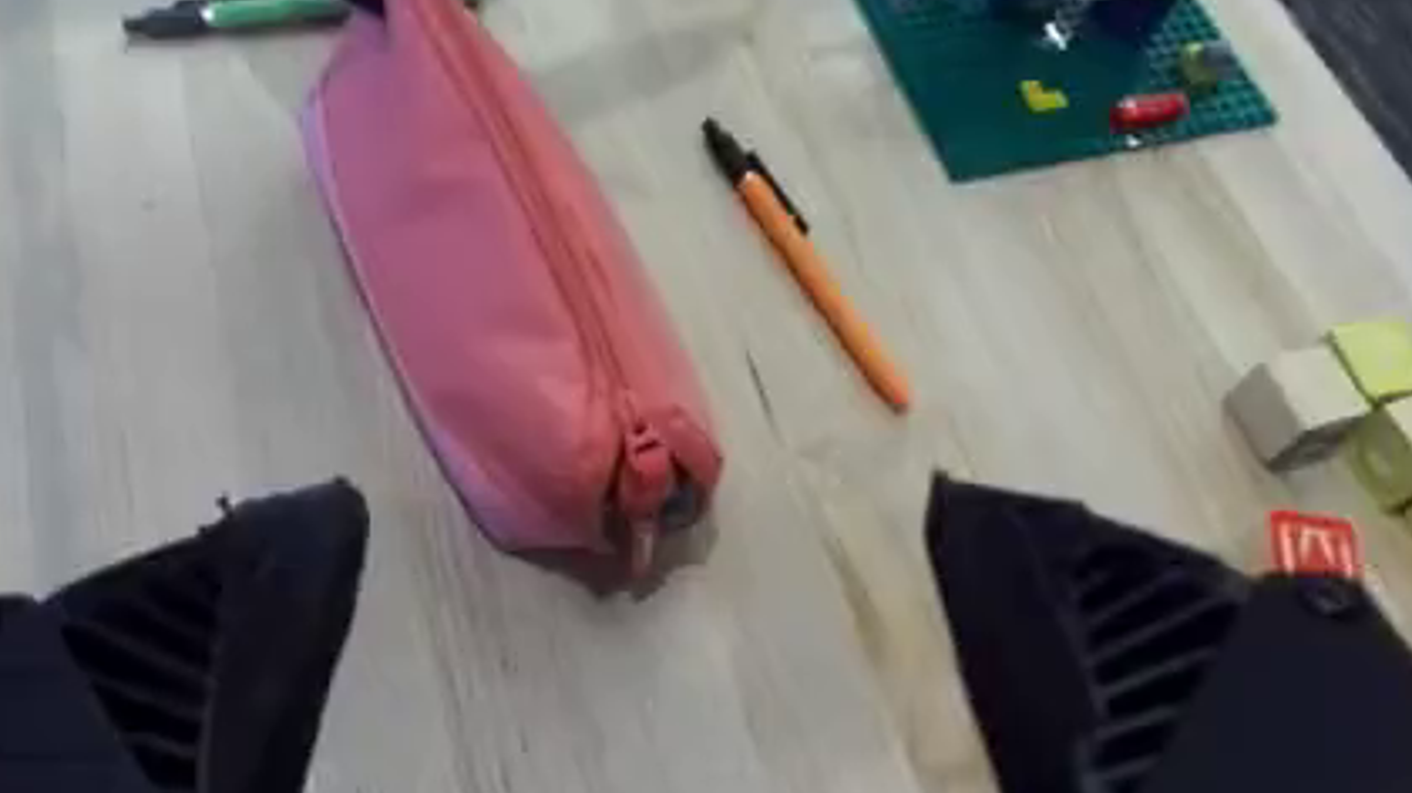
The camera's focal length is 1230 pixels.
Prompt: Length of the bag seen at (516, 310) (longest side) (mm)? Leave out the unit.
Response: 213

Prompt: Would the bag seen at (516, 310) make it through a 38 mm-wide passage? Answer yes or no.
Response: No

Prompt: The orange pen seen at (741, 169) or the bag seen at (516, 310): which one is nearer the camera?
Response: bag

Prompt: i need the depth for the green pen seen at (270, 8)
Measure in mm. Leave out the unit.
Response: 508

